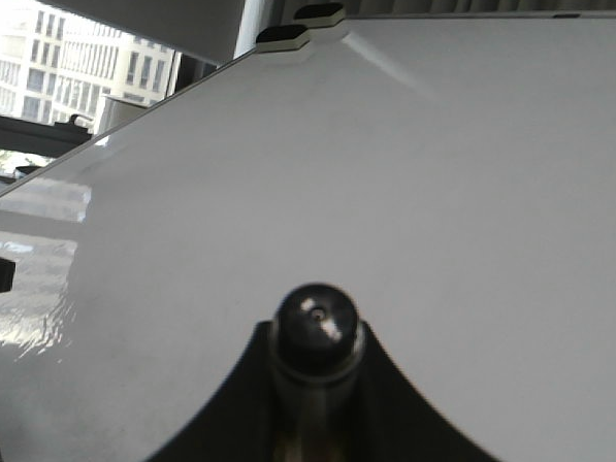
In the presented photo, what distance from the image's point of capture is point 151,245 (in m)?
0.547

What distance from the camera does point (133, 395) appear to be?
1.313ft

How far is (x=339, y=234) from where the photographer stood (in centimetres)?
45.9

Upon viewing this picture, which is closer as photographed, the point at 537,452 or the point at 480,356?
the point at 537,452

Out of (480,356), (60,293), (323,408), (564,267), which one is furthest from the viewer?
(60,293)

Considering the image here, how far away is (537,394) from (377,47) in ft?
1.918

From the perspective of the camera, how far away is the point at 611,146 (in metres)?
0.443

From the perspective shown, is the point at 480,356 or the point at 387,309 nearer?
the point at 480,356

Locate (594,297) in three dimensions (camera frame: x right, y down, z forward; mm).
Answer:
(193, 45, 342)

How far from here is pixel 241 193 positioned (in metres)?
0.561

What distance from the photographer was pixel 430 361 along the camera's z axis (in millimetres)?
340

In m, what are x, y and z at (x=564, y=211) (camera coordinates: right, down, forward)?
(0.206, -0.015, 0.405)

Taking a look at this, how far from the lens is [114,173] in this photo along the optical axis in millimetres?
706

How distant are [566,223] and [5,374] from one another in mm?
502

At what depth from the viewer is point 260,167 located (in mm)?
591

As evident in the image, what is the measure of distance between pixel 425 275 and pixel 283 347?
0.330 meters

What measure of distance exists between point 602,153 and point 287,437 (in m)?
0.447

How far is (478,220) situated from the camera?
0.422 metres

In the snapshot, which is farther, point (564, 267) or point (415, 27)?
point (415, 27)

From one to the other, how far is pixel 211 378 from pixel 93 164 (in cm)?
48.5

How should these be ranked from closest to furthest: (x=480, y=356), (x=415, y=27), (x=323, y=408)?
(x=323, y=408)
(x=480, y=356)
(x=415, y=27)

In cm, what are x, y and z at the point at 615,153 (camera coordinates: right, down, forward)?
(26.6, -6.7, 43.7)

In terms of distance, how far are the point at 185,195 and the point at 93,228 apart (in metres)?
0.121
